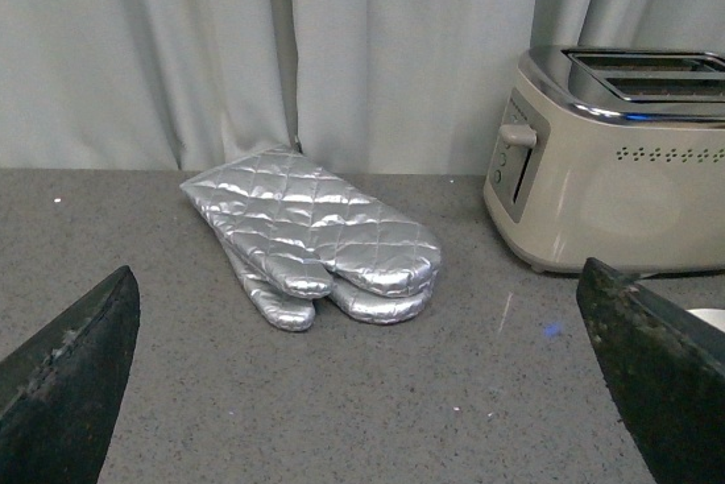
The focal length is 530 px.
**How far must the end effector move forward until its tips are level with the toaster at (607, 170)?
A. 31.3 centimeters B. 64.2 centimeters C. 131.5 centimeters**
A

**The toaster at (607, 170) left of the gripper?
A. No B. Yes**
A

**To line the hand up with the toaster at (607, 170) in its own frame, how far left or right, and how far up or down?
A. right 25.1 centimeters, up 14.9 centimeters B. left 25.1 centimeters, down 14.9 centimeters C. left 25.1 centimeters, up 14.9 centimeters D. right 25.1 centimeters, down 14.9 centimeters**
D

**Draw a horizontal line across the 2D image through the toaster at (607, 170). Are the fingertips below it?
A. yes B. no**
A

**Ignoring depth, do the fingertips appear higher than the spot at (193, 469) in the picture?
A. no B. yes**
B

